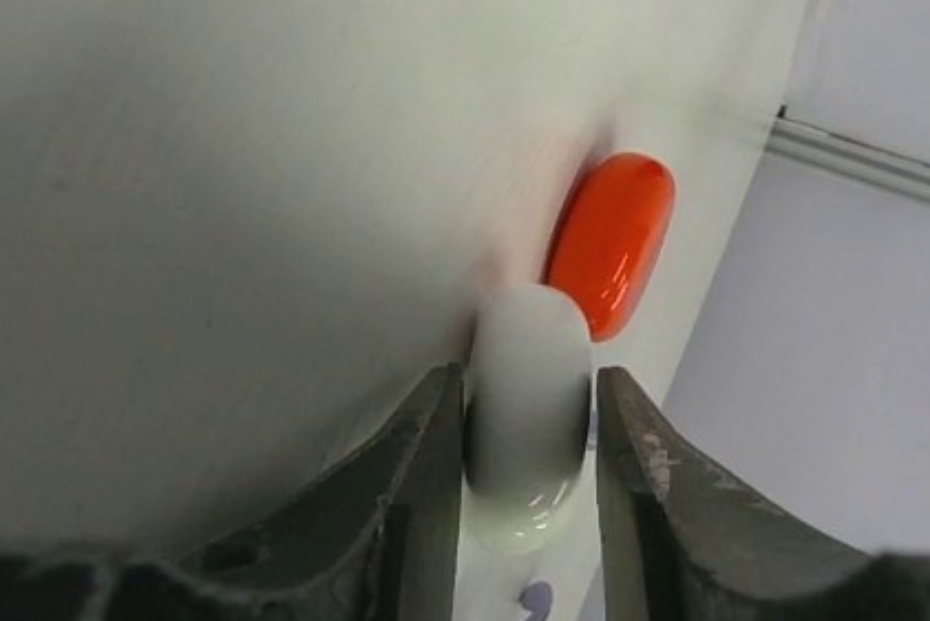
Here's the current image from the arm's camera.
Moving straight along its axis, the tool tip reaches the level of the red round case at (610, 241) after 5.1 centimetres.
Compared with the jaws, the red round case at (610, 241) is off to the right.
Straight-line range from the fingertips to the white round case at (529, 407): 1.5 centimetres.
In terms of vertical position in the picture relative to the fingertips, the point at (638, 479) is further down.
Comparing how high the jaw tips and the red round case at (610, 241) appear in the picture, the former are lower.
